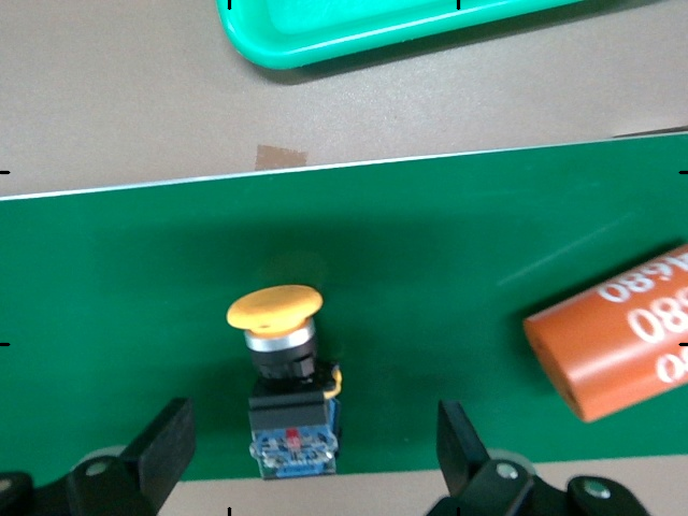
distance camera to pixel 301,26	22 cm
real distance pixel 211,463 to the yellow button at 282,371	8 cm
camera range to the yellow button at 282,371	17 cm
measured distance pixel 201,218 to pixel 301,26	12 cm
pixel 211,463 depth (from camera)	20 cm
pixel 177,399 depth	14 cm
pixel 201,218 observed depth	18 cm
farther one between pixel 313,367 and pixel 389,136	Pixel 389,136
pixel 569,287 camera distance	18 cm
